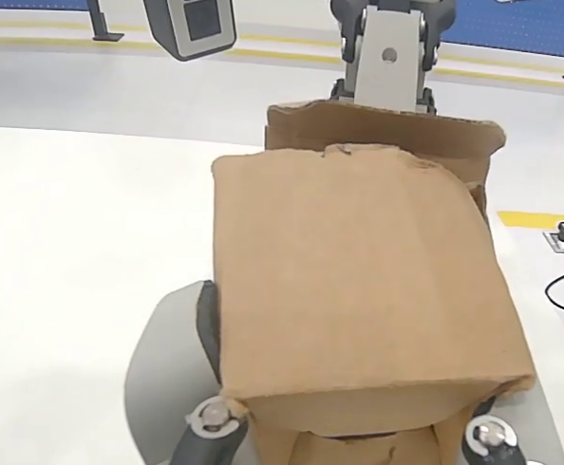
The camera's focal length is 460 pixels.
A string stretched from the spot at pixel 471,350 to the spot at pixel 479,16 would measure 3.20 meters.
Checking the spot at pixel 92,115 against the spot at pixel 479,16, the one with less depth is the spot at pixel 92,115.
Comparing how far the spot at pixel 31,87 and the spot at pixel 471,350 are from the camera, the farther is the spot at pixel 31,87.
The depth of the spot at pixel 233,90 is 2.46 meters.
The z-distance from the camera to the spot at pixel 40,53 is 2.78 meters.
The picture puts the spot at pixel 142,388 at a depth of 0.09 meters.
A string stretched from the spot at pixel 31,87 to the spot at pixel 142,388 would measure 2.62 meters.
